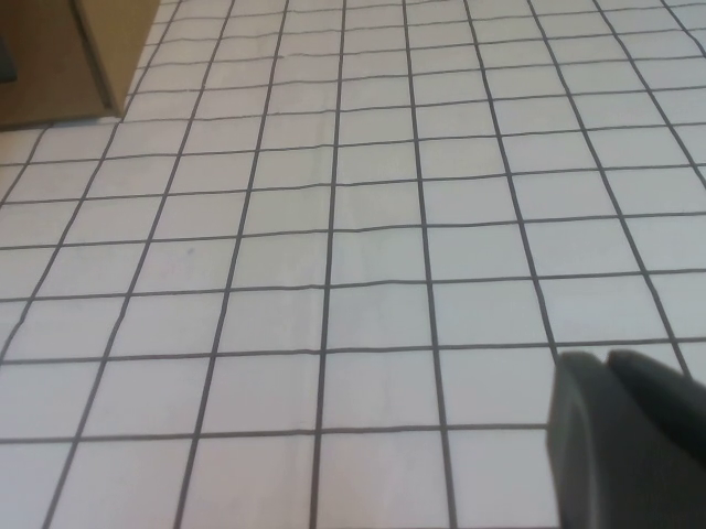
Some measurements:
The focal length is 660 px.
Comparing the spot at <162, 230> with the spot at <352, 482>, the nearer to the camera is the spot at <352, 482>.
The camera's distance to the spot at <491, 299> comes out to 29.9 centimeters.
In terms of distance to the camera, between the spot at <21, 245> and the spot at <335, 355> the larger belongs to the spot at <21, 245>.
